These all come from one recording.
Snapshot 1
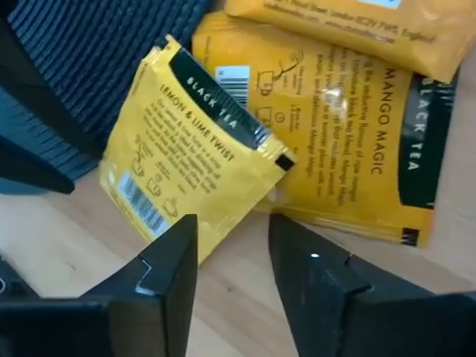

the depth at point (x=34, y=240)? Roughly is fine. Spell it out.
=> seventeen centimetres
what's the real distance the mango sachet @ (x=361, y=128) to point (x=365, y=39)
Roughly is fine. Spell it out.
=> two centimetres
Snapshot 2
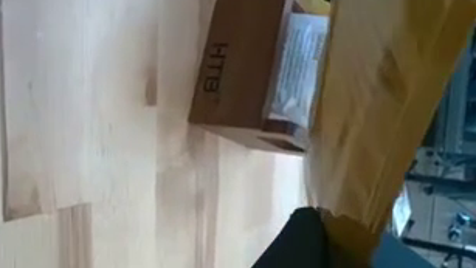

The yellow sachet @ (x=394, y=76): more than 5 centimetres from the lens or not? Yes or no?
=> yes
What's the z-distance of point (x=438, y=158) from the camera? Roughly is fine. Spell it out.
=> three hundred sixty centimetres
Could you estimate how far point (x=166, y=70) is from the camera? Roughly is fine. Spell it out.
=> twenty-eight centimetres
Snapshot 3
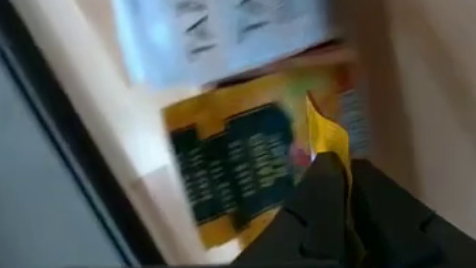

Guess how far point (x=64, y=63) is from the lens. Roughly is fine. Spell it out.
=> thirty-two centimetres
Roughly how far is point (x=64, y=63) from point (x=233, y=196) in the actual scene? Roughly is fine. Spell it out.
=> nineteen centimetres
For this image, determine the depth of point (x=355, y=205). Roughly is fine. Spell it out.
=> eight centimetres
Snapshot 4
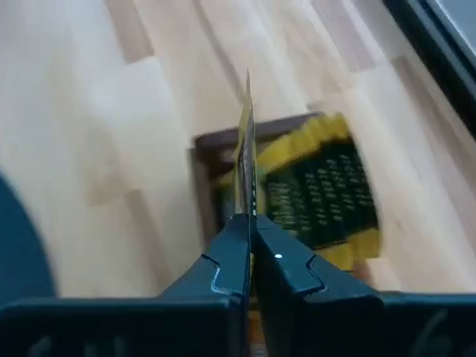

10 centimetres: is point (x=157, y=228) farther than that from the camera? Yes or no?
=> yes
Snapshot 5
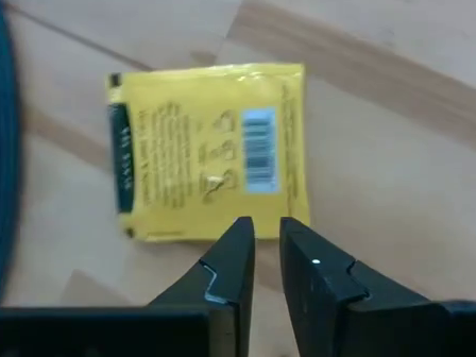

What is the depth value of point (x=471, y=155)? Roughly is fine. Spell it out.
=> twelve centimetres
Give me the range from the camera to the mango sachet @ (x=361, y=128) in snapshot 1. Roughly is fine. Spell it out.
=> nine centimetres
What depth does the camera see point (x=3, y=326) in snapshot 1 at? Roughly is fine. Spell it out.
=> three centimetres
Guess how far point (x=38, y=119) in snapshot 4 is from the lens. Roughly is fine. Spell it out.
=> twenty-three centimetres
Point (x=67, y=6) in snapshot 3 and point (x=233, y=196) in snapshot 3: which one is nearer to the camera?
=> point (x=233, y=196) in snapshot 3
